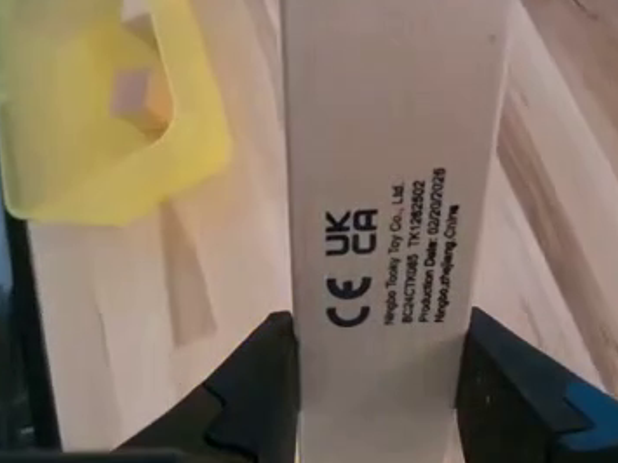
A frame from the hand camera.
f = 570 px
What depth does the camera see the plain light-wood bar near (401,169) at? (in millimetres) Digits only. 80
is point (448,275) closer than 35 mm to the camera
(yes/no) No.
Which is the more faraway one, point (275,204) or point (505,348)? point (275,204)
